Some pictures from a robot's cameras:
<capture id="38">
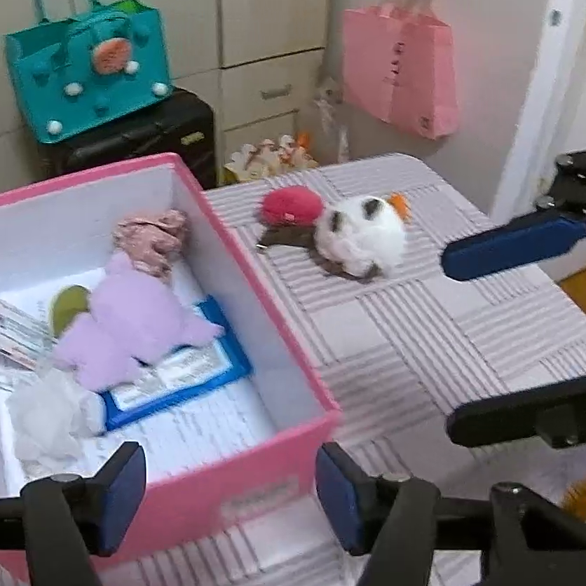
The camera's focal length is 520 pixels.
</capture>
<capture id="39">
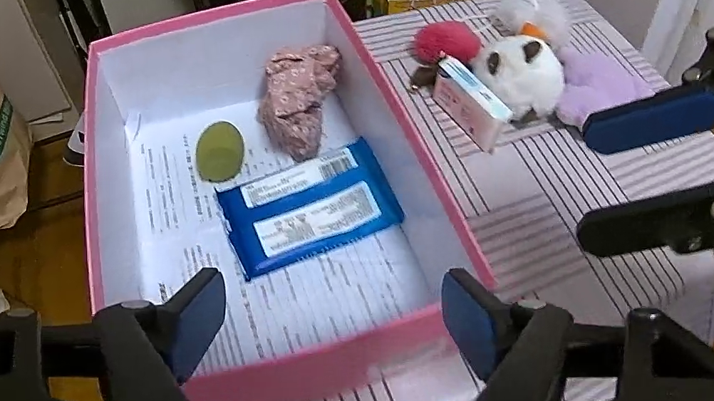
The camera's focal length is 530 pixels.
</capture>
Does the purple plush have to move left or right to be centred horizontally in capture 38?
right
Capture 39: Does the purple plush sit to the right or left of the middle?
right
